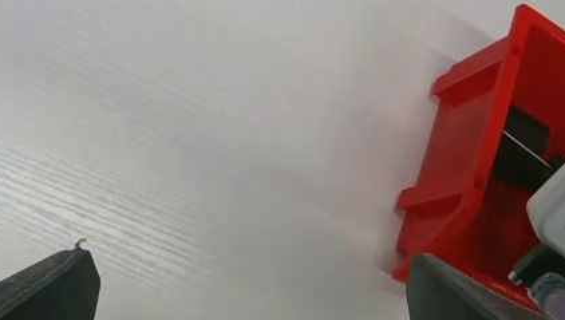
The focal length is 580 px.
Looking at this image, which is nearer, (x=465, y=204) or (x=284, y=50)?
(x=465, y=204)

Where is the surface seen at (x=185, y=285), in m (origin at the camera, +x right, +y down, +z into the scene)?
(-0.055, 0.072, 0.324)

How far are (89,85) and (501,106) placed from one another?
23.5 cm

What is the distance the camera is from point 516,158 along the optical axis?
427 mm

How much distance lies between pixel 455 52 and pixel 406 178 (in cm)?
10.8

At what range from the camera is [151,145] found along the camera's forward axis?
0.334 meters

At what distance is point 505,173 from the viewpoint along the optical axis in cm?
42.3

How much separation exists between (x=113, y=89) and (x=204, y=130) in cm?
5.7

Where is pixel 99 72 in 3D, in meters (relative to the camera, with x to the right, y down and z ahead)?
(-0.104, -0.049, 0.331)

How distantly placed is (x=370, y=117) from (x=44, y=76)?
205 millimetres

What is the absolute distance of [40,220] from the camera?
303 mm

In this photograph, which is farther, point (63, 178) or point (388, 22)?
point (388, 22)

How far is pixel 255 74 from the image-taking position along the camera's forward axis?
0.368 meters

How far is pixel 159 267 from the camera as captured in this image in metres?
0.321

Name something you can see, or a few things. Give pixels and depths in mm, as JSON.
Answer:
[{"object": "black card", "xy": [525, 145], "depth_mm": 432}]

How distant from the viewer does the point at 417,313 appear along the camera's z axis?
138mm

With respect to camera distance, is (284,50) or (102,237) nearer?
(102,237)

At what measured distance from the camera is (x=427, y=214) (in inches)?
14.05
